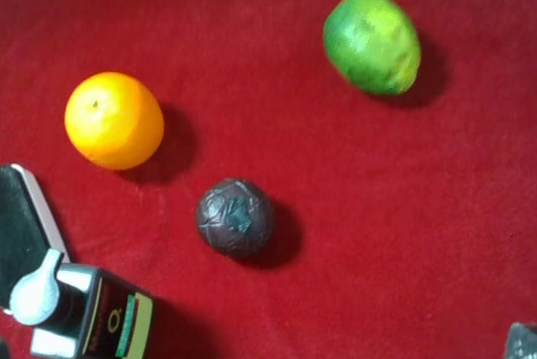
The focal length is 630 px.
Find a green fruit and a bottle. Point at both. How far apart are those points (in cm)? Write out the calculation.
Green fruit: pixel (371, 42), depth ≈ 46.1 cm
Bottle: pixel (90, 317), depth ≈ 40.7 cm
Offset across the image ≈ 26.8 cm
Depth offset = 46.1 - 40.7 = 5.4 cm
Straight-line distance = √(offset across the image² + depth offset²) = √(26.8² + 5.4²) = 27.3 cm
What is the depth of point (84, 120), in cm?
49.1
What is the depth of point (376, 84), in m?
0.477
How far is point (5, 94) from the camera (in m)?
0.607
